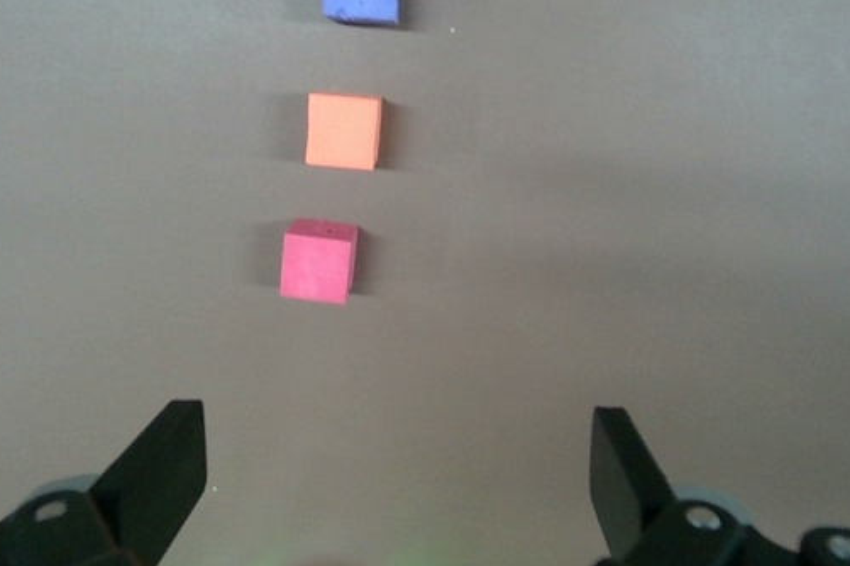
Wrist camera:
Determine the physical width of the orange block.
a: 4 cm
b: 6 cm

b

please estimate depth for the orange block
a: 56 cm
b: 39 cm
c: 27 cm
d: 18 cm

a

